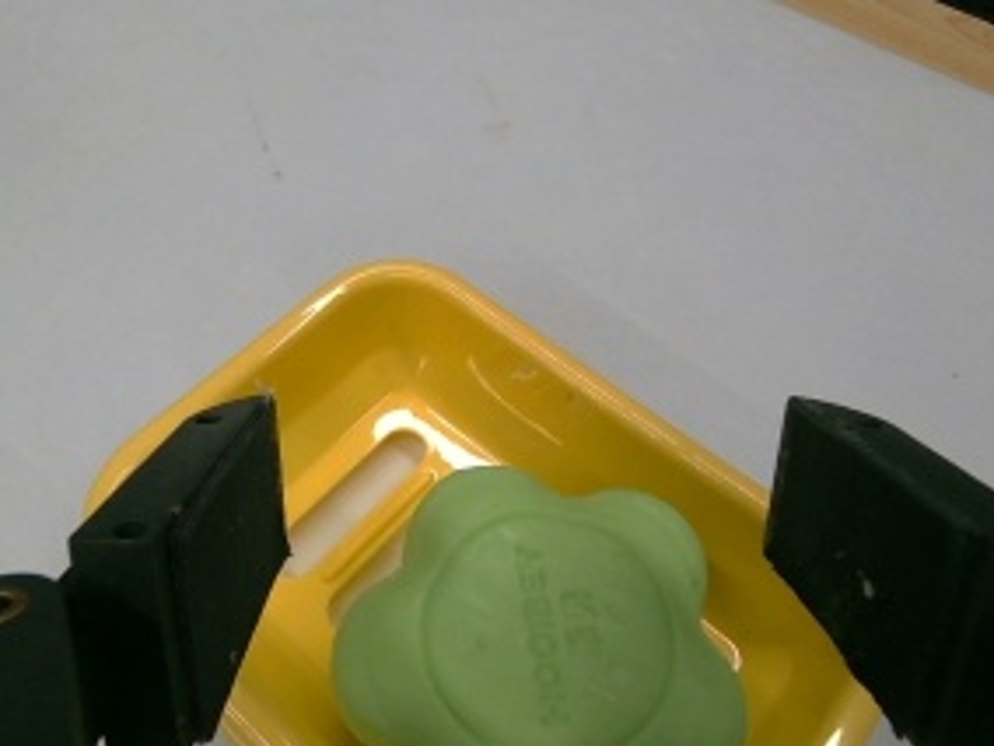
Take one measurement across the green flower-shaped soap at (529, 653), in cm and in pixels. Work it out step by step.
Physical span: about 6.0 cm
Opposite edges: (334, 653), (722, 653)
Span in pixels = 722 - 334 = 388 px
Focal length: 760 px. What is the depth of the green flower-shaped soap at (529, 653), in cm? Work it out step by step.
Depth = focal length * physical span / span in pixels = 760 * 6.0 / 388 = 11.8 cm
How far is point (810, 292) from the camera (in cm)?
20.8
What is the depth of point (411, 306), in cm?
16.7
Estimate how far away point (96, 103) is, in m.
0.246
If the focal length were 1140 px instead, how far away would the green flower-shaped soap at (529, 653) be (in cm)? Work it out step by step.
Depth = focal length * physical span / span in pixels = 1140 * 6.0 / 388 = 17.6 cm
